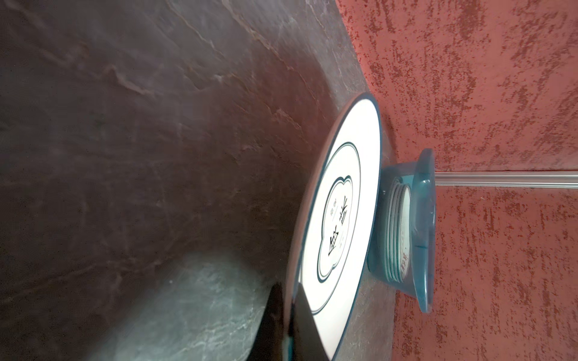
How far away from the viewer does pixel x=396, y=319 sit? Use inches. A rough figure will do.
about 24 in

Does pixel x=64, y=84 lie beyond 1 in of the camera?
yes

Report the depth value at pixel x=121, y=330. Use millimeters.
about 78 mm

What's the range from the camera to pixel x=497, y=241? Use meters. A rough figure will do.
about 0.55 m

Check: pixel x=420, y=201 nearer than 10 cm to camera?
no

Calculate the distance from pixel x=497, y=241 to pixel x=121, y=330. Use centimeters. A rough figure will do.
about 80 cm

